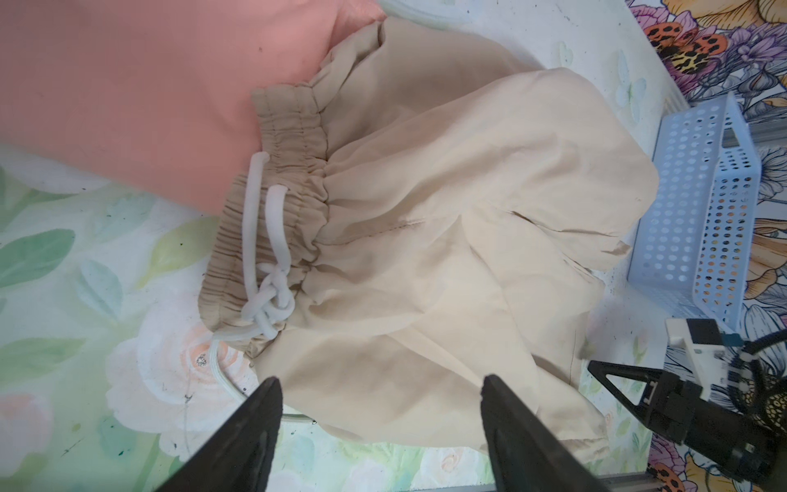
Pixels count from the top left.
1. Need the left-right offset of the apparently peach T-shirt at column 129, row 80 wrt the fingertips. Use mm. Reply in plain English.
The lateral move that lines the hand up with the apparently peach T-shirt at column 129, row 80 is 136 mm to the left.
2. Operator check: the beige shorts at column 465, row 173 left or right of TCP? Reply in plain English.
With respect to the fingers, the beige shorts at column 465, row 173 is located on the right.
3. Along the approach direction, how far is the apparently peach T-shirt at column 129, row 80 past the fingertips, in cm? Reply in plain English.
The apparently peach T-shirt at column 129, row 80 lies ahead of the gripper tips, along the gripper axis, by 11.1 cm.
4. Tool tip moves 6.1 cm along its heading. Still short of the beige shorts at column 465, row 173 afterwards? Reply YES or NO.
YES
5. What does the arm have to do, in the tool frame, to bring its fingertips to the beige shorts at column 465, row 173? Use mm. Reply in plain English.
The fingertips will meet the beige shorts at column 465, row 173 after a gripper-frame move of 57 mm to the right, 41 mm up and 120 mm forward.
